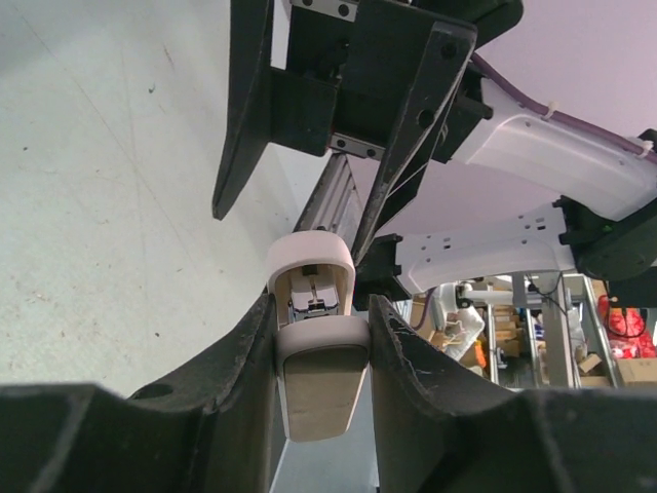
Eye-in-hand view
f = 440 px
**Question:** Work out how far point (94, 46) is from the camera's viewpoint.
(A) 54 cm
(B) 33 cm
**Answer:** B

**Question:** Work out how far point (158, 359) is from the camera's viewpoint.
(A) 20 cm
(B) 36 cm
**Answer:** B

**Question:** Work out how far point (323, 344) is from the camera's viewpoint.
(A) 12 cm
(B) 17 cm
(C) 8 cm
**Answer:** A

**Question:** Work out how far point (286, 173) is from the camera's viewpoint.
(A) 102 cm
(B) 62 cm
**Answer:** B

